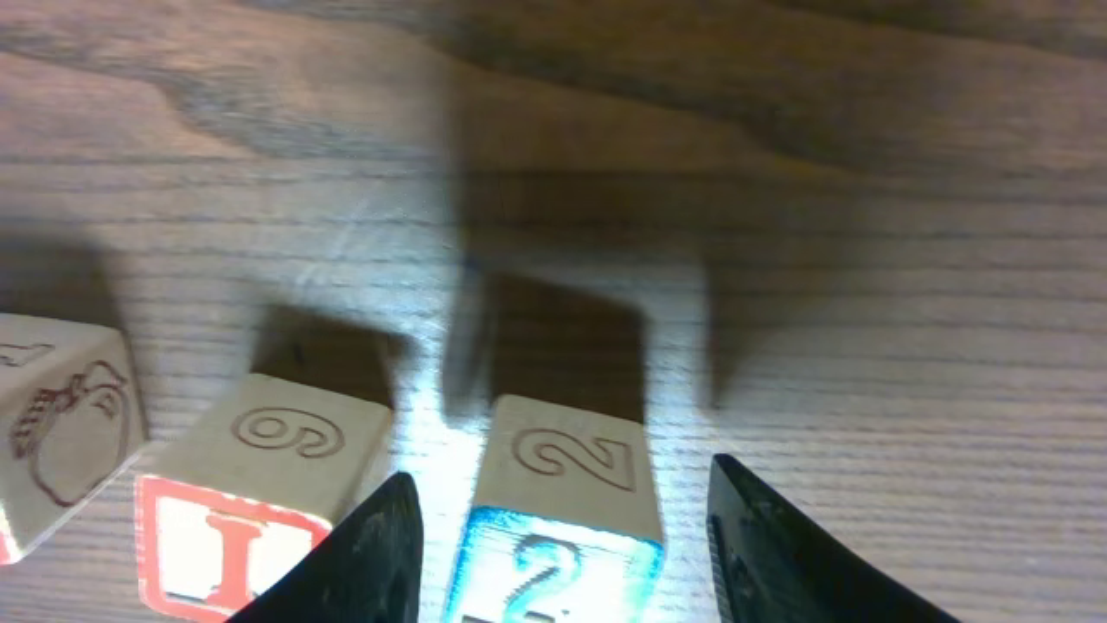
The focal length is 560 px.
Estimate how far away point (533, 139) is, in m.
0.09
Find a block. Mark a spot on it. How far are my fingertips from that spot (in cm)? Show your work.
Where the fingertips would meet: pixel (546, 515), depth ≈ 9.5 cm
Block: pixel (563, 542), depth ≈ 8.2 cm
Forward = object depth - fingertip depth = 8.2 - 9.5 = -1.3 cm
Right of the fingertips ≈ 0.2 cm
Down from the fingertips ≈ -0.1 cm
Distance = sqrt(forward^2 + right^2 + down^2) = sqrt((-1.3)^2 + 0.2^2 + (-0.1)^2) = 1.3 cm
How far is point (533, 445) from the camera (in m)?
0.10
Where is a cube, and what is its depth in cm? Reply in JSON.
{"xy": [71, 409], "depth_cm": 9.6}
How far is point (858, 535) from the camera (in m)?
0.12
